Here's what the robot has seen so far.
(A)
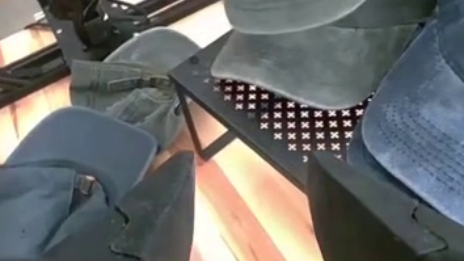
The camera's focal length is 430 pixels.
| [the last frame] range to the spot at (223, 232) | 47.7 cm |
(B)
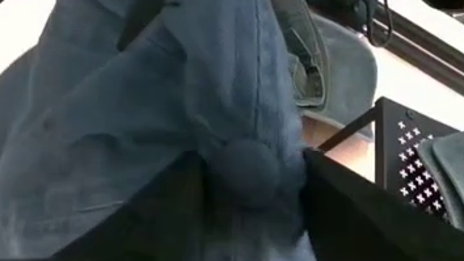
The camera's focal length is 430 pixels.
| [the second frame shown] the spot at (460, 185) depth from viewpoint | 30.6 cm |
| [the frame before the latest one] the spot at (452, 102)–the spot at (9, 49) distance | 73.6 cm |
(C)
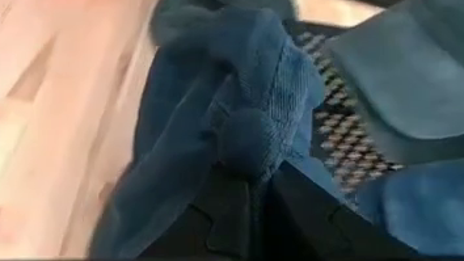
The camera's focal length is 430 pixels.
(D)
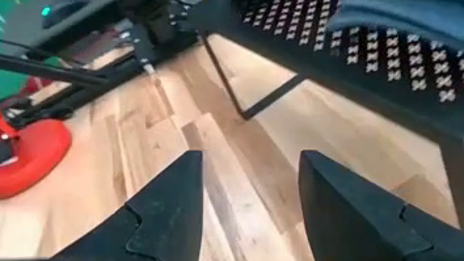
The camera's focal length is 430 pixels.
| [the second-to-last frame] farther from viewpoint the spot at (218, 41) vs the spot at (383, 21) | The spot at (383, 21) |
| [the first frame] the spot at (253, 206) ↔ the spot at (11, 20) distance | 212.1 cm |
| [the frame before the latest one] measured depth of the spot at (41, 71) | 51.7 cm |
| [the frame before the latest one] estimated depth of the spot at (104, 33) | 57.3 cm |
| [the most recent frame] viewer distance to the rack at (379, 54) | 24.3 cm |
